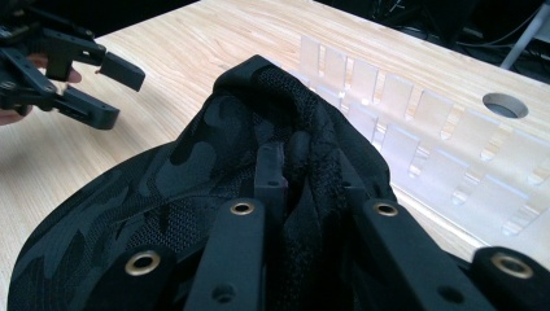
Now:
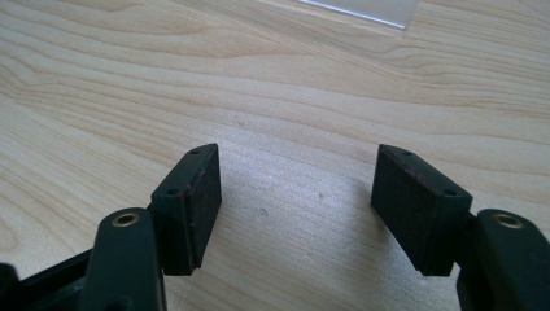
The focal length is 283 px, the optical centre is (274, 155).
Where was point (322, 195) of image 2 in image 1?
out of view
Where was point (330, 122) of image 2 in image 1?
out of view
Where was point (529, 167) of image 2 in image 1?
out of view
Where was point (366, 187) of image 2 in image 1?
out of view
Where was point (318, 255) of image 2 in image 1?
out of view
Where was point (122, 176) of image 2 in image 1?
out of view
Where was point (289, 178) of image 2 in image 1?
out of view
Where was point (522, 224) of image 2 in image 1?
on the gripper
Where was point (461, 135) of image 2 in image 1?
out of view
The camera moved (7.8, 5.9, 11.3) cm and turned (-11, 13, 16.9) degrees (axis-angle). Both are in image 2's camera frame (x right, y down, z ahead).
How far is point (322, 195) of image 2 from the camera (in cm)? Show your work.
Same point in image 1: out of view, so can't triangulate
Depth by eye ≈ 10.7 cm
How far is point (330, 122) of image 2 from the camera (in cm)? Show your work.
Same point in image 1: out of view, so can't triangulate
Depth by eye ≈ 12.3 cm
